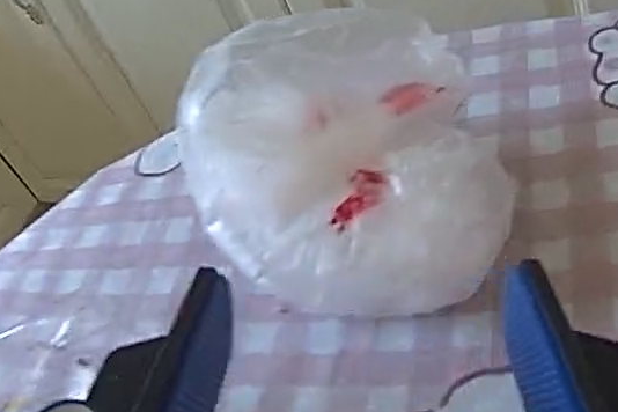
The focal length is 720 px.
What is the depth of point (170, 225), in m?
0.281
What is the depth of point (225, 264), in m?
0.256
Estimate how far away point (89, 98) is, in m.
1.119
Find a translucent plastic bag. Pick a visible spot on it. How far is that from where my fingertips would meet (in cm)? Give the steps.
Where the fingertips would meet: pixel (370, 301), depth ≈ 12.9 cm
Translucent plastic bag: pixel (340, 184), depth ≈ 21.1 cm
Forward = object depth − fingertip depth = 21.1 − 12.9 = 8.2 cm
Right of the fingertips ≈ -0.8 cm
Down from the fingertips ≈ -1.3 cm
Straight-line distance = √(forward² + right² + down²) = √(8.2² + (-0.8)² + (-1.3)²) = 8.3 cm
